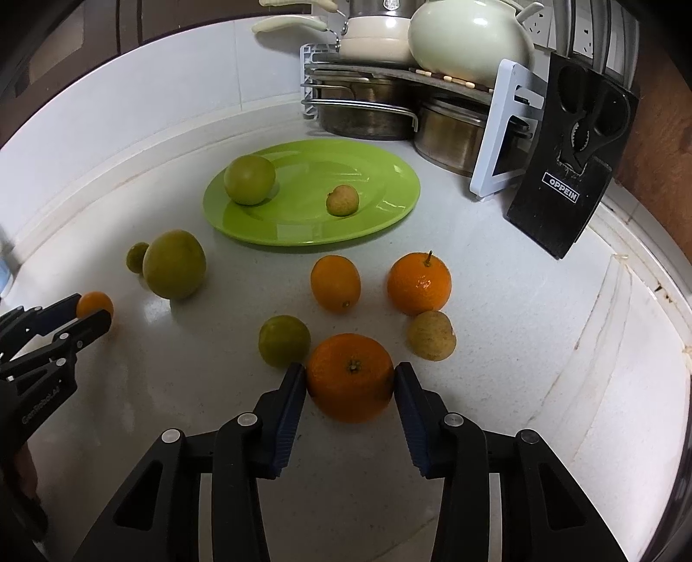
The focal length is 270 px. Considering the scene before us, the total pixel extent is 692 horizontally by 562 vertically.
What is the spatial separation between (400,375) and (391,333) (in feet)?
0.194

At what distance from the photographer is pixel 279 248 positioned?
0.685ft

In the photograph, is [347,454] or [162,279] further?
[162,279]

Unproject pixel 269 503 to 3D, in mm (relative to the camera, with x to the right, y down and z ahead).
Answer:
(-40, 103, 100)

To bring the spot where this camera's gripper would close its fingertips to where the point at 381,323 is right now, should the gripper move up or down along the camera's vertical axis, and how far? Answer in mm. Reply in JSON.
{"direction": "up", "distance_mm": 20}

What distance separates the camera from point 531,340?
161 millimetres

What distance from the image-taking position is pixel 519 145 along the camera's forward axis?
0.260 metres

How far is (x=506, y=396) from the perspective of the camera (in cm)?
13.7

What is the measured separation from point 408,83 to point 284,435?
1.443 ft

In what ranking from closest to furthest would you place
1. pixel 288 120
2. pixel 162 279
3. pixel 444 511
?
pixel 444 511, pixel 162 279, pixel 288 120

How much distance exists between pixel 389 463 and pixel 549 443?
0.351 ft

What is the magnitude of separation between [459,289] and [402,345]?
6.7cm

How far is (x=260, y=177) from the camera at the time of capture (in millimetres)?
214

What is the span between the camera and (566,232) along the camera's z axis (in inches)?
7.76

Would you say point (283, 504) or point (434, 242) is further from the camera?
point (434, 242)

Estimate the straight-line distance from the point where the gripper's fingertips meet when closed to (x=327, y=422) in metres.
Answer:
0.032

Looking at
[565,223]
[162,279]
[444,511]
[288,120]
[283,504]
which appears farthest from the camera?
[288,120]

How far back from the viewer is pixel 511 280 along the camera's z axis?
0.197 metres

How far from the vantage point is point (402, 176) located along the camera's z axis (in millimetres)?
261

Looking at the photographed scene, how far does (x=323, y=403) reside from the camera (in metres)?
0.109

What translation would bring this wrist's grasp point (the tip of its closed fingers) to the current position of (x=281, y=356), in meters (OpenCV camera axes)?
(-0.037, -0.006, 0.004)

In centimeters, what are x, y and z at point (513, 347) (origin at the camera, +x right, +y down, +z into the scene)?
(11.4, 3.5, 15.8)

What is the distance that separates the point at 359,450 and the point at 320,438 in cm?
2.1

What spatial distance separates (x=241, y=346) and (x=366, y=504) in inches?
4.59

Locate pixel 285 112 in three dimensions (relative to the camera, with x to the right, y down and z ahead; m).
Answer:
(-0.129, -0.371, 0.430)

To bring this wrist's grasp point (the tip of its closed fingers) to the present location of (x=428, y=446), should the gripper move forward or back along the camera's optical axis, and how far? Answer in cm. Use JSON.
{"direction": "back", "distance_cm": 6.3}

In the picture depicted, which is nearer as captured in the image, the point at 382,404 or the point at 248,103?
the point at 382,404
